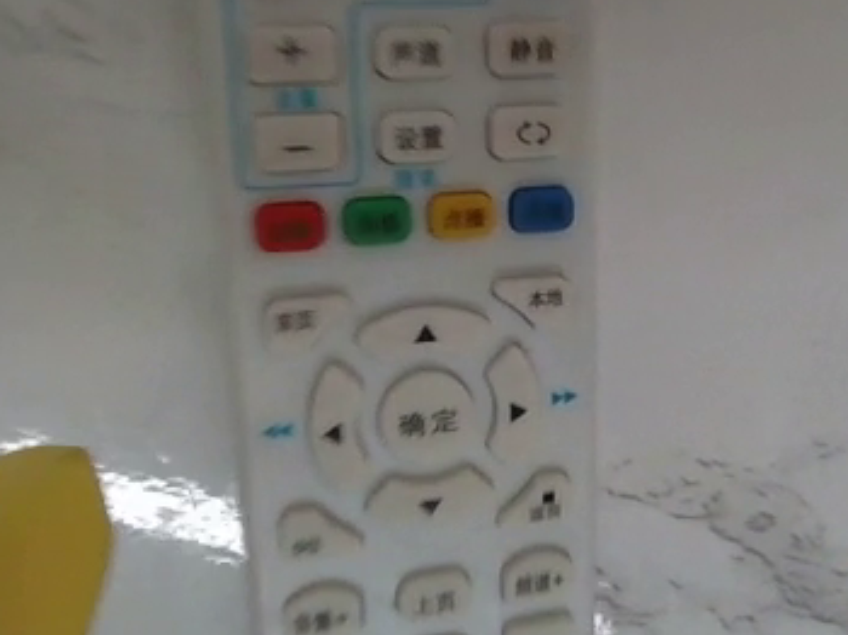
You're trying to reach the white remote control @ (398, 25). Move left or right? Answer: Left.
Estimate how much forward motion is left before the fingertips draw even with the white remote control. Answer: About 4.1 centimeters.
